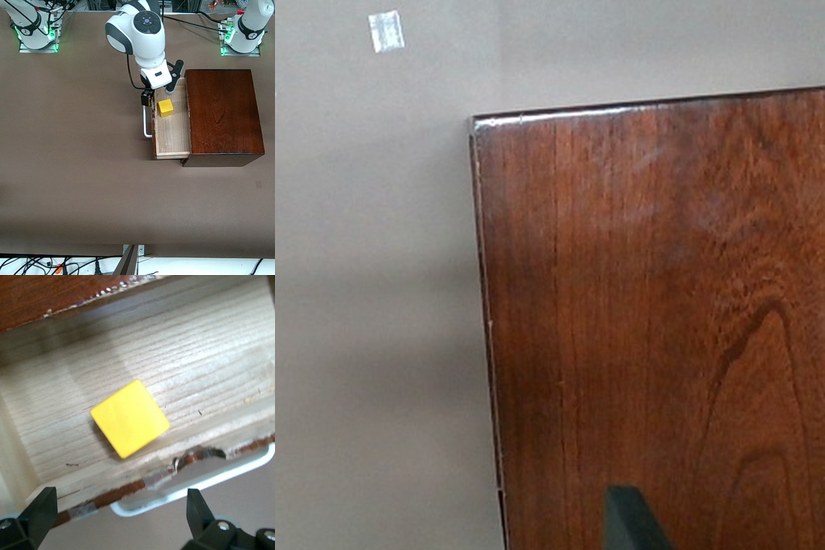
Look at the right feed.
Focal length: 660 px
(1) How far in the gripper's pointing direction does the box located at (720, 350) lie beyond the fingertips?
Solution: 20.3 cm.
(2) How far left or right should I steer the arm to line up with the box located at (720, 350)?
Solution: It's 15.9 cm right.
